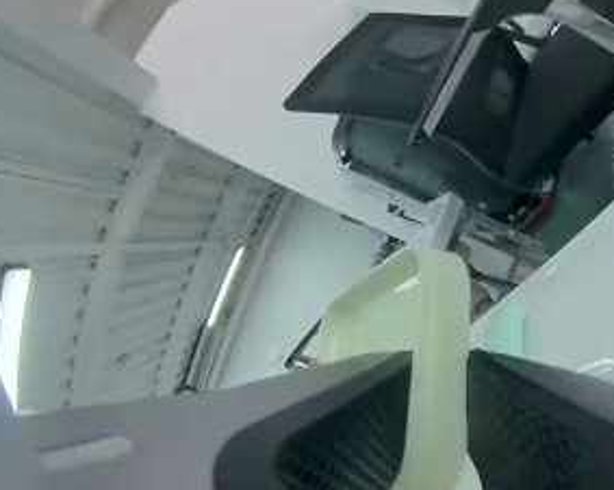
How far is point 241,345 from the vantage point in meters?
5.638

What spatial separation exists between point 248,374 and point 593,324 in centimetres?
598.4

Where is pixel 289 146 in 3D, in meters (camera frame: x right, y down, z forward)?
(-0.118, -0.558, 1.895)

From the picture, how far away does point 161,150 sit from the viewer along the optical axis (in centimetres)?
253.1

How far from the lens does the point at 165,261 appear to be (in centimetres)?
377.8

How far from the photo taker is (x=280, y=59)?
2576 mm

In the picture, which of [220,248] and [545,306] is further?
[220,248]

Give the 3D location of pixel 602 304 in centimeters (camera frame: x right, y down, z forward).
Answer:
(18.5, 4.9, 15.5)

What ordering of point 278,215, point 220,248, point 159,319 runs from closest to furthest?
1. point 159,319
2. point 220,248
3. point 278,215

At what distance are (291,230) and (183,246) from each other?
5.989 ft

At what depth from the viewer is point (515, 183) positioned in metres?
0.521

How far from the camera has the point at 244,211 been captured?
475.9cm

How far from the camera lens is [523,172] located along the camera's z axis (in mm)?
486

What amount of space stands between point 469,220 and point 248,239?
4.594 meters

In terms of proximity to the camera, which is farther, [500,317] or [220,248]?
[220,248]

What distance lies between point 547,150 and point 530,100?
216 mm

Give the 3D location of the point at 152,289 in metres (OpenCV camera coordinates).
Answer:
(-1.686, 0.497, 3.771)

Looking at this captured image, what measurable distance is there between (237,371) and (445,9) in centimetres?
576.9

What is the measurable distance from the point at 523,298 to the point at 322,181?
1645 millimetres

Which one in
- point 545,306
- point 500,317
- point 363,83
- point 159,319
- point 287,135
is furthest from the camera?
point 159,319

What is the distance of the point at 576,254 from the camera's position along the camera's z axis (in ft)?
0.647

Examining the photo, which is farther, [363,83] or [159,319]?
[159,319]

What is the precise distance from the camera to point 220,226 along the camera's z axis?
14.589 feet
